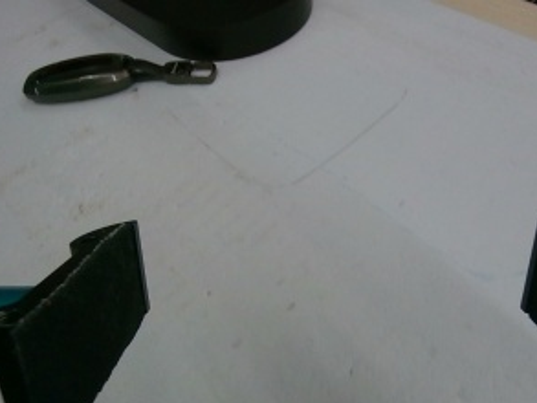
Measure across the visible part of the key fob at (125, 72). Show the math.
Real span ≈ 13.8 cm
Endpoints: (23, 86), (200, 62)
Span in the image = √((200 - 23)² + (86 - 62)²) = 179 px
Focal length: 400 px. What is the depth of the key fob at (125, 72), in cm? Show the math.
Distance = focal length · real span / span in the image = 400 · 13.8 / 179 = 30.8 cm
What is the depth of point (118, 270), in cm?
8.3
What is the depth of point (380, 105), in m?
0.28
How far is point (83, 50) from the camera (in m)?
0.36
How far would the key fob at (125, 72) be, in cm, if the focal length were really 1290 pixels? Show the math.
Distance = focal length · real span / span in the image = 1290 · 13.8 / 179 = 99.5 cm
